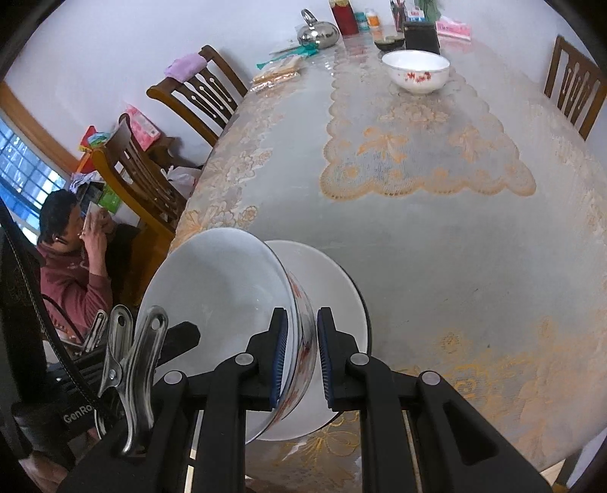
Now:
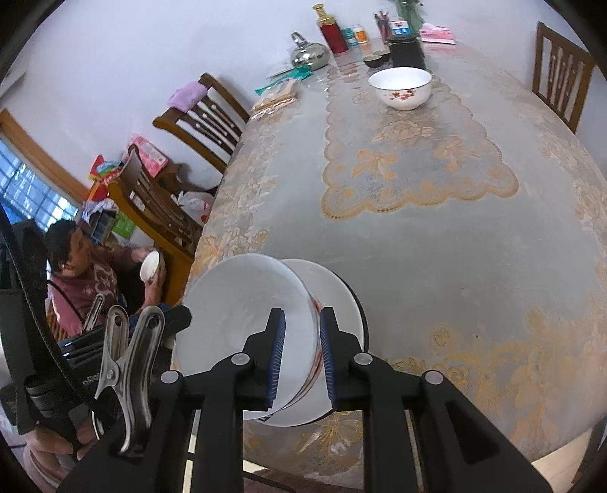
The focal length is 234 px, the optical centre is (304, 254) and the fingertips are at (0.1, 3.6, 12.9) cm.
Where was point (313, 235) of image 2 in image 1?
[309, 215]
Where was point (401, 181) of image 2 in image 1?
[413, 165]
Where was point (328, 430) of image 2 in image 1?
[315, 441]
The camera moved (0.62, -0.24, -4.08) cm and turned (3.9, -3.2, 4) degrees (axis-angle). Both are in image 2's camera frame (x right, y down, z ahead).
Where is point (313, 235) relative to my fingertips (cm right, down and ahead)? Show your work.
In image 1: (309, 215)
Lens distortion: small
With the camera's turn undone = (309, 215) rotated by (-3.9, 3.2, -4) degrees = (320, 230)
Parallax in x = 320 - 313 = 7 px, too small to triangulate
Estimated depth ≈ 31.6 cm
Right of the camera = (x - centre x) · depth / focal length = (313 - 304) · 31.6 / 234 = 1.2 cm
Down from the camera = (y - centre y) · depth / focal length = (235 - 254) · 31.6 / 234 = -2.6 cm
Offset = (right, down, depth) - fingertips = (1.2, -2.6, 31.6) - (0.1, 3.6, 12.9) = (1.1, -6.2, 18.7) cm
If I closed now, would that point be between the fingertips? no
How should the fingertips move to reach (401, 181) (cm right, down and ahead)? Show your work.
In image 1: (413, 165)
Lens distortion: too large to triangulate
Estimated depth ≈ 29.3 cm
Right of the camera ≈ 13.5 cm
Down from the camera ≈ -10.1 cm
Offset = (right, down, depth) - fingertips = (13.5, -10.1, 29.3) - (0.1, 3.6, 12.9) = (13.4, -13.7, 16.4) cm
If I closed now, would that point be between the fingertips? no
